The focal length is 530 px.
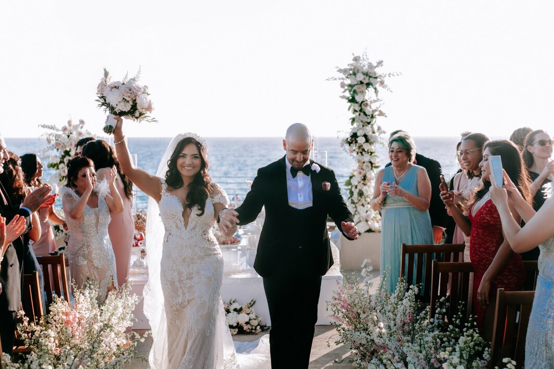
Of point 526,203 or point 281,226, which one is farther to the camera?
point 281,226

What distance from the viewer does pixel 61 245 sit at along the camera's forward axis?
25.5 feet

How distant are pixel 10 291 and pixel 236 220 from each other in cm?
164

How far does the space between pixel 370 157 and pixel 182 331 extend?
5.60m

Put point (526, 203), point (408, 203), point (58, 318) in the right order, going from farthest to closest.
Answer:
point (408, 203), point (58, 318), point (526, 203)

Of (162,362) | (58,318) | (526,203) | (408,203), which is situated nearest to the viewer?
(526,203)

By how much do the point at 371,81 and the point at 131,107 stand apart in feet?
17.6

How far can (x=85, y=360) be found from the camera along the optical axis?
3.23 meters

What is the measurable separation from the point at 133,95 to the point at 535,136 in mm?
3423

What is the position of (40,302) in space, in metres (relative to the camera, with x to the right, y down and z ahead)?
(-1.76, 0.88, 3.88)

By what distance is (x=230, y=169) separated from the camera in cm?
5708

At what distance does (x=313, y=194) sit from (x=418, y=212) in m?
1.72

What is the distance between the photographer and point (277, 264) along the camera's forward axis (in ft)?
13.2

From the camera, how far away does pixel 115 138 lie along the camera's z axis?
12.5 ft

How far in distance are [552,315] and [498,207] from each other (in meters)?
0.63

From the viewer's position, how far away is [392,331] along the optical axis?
12.2ft

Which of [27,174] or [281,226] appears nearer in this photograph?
[281,226]

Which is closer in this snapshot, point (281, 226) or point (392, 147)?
point (281, 226)

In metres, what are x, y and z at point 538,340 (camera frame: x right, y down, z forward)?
(1.32, 0.79, 2.72)

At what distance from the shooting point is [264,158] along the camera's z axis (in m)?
65.6

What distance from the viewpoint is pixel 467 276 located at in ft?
13.1

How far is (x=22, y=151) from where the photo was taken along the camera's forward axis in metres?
68.5

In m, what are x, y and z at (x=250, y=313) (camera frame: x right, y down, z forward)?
(-0.31, 1.49, 6.07)
